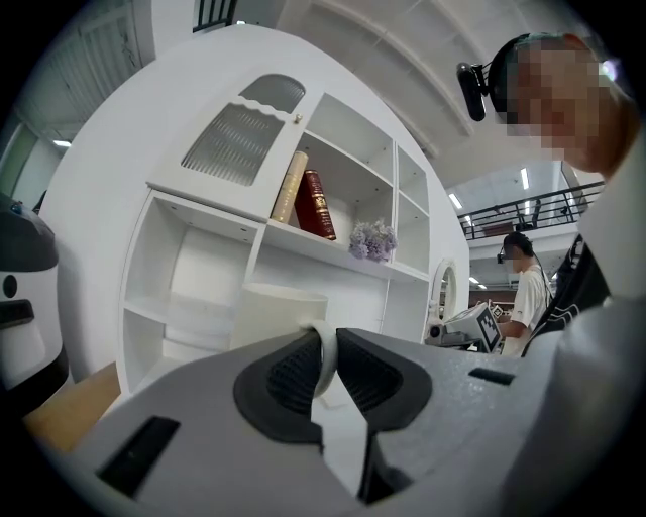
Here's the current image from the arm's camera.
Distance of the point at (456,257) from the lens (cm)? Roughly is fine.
141 centimetres

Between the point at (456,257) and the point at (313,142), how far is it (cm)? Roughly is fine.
186 centimetres

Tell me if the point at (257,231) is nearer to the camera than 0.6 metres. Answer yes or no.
yes

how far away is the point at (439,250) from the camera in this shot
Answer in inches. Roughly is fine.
46 inches

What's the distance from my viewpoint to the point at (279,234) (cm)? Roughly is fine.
38 centimetres

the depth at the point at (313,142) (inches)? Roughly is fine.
16 inches

